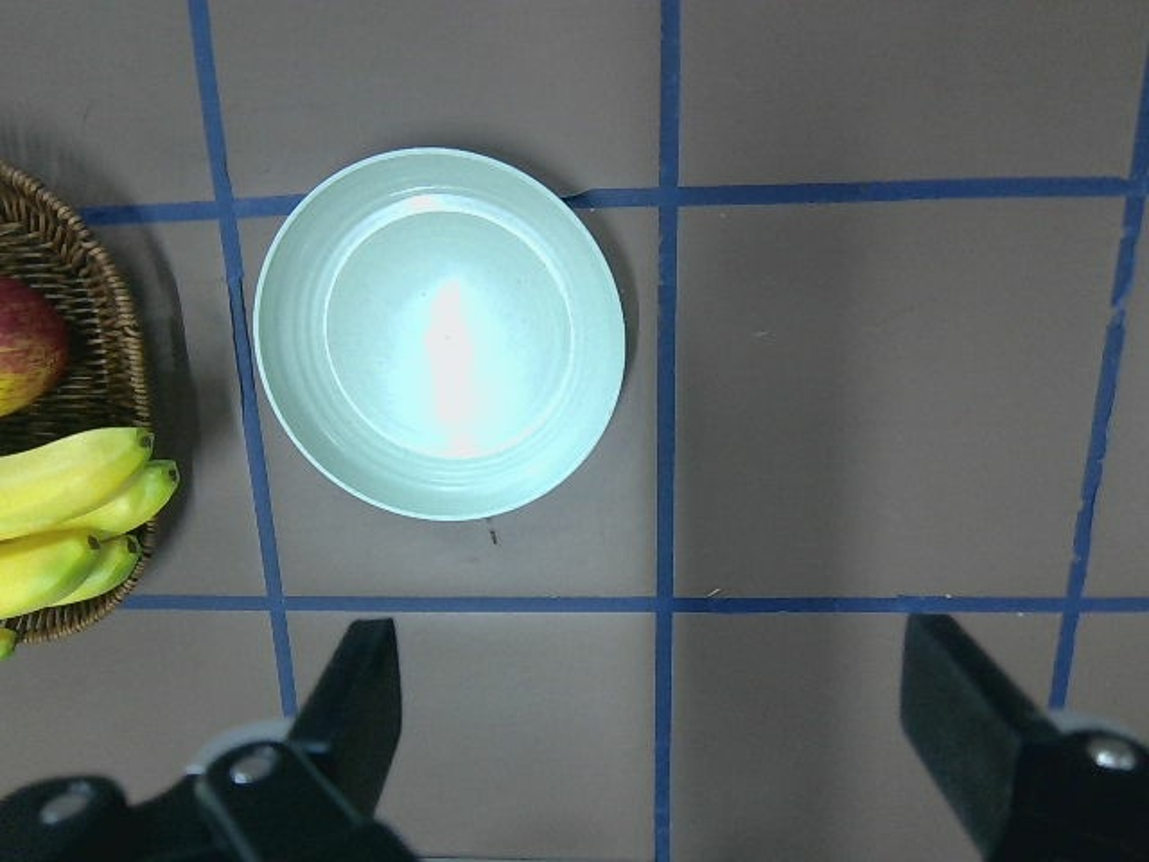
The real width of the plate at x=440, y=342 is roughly 0.19 meters.
